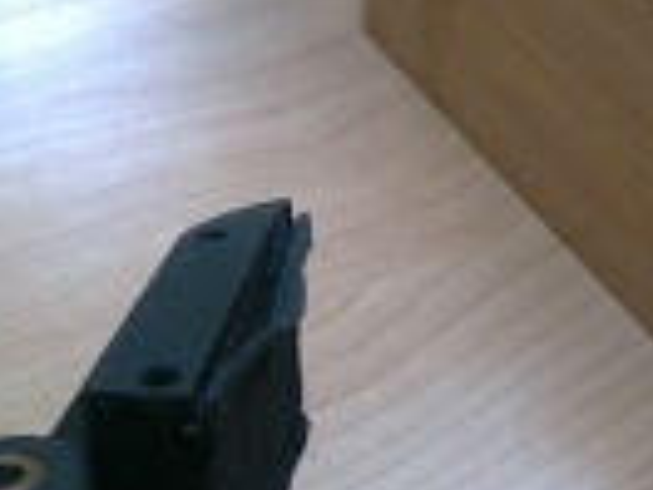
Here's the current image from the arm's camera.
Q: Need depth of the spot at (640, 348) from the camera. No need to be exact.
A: It's 0.23 metres away.
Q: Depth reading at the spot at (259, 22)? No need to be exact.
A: Around 0.31 metres.
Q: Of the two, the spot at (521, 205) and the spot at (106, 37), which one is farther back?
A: Farther: the spot at (106, 37)
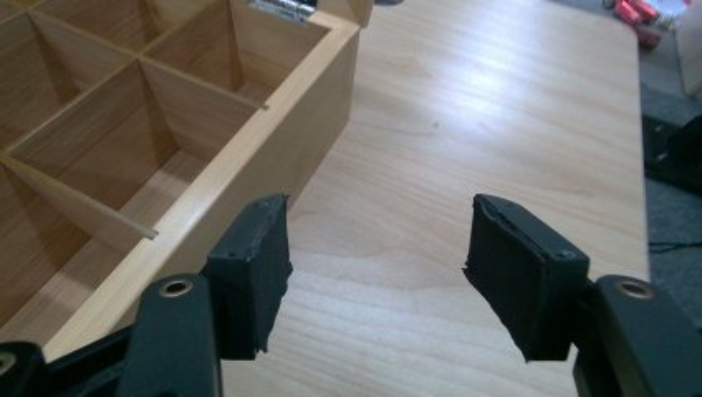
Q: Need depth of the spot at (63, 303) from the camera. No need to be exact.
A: It's 0.17 metres away.
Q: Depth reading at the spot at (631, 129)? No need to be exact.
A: Around 0.28 metres.
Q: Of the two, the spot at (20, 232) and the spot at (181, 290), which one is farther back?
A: Farther: the spot at (20, 232)
